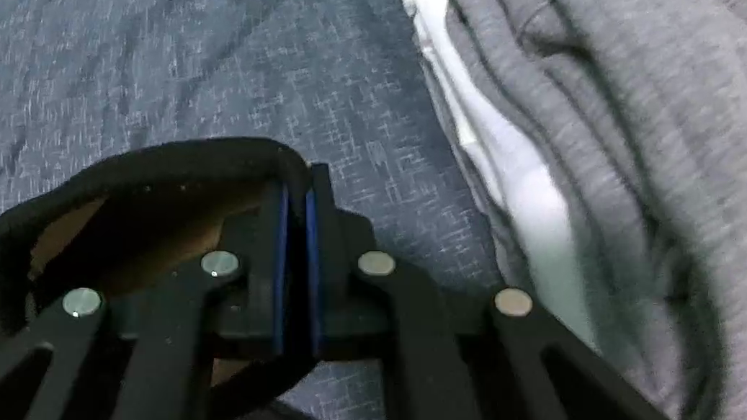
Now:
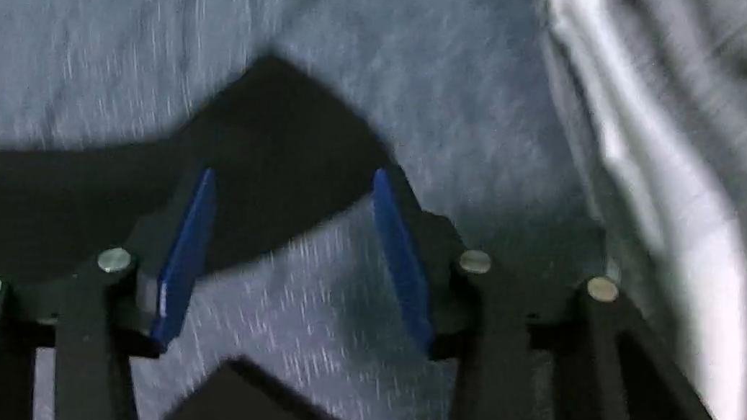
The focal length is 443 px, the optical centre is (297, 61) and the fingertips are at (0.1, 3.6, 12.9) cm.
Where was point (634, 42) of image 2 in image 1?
[464, 48]
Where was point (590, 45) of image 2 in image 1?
[442, 60]
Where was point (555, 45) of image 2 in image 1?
[428, 69]
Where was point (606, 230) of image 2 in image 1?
[490, 217]
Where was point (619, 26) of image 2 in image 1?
[454, 38]
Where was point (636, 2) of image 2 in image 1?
[463, 17]
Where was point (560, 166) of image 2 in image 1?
[443, 168]
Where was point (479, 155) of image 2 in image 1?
[369, 164]
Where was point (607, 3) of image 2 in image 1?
[447, 23]
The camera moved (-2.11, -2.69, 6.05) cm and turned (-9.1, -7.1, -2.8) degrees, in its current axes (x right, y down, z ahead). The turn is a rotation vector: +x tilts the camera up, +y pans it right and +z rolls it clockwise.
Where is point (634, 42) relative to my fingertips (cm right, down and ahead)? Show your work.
In image 1: (464, 48)
Lens distortion: too large to triangulate
Depth by eye ~ 14.1 cm
Right of the camera ~ 13.6 cm
Down from the camera ~ -0.8 cm
From the fingertips = (right, down, depth) - fingertips = (13.6, -0.8, 14.1) - (0.1, 3.6, 12.9) = (13.5, -4.4, 1.2) cm
Between the fingers? no
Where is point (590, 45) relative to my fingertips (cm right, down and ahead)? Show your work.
In image 1: (442, 60)
Lens distortion: too large to triangulate
Depth by eye ~ 17.3 cm
Right of the camera ~ 13.6 cm
Down from the camera ~ -0.7 cm
From the fingertips = (right, down, depth) - fingertips = (13.6, -0.7, 17.3) - (0.1, 3.6, 12.9) = (13.5, -4.3, 4.4) cm
Between the fingers? no
